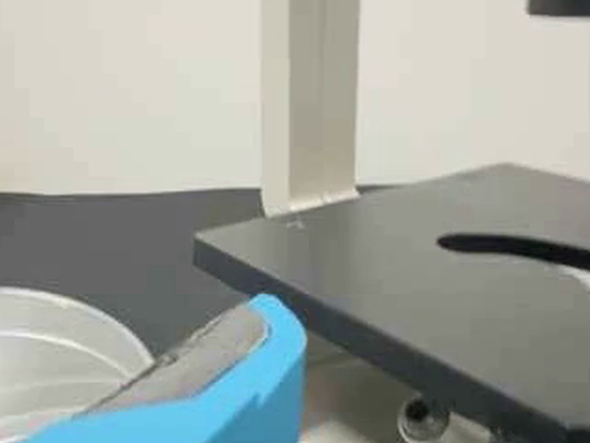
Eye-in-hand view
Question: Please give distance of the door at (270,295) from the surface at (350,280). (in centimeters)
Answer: There isn't a door in this view.

Question: black stage visible?
Answer: Yep

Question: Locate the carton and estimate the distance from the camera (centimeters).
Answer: I can't answer that: there isn't a carton in the photo.

Question: what's the gap in depth from the surface at (339,26) to the surface at (6,153)
(in centimeters)
Answer: 62.2 cm

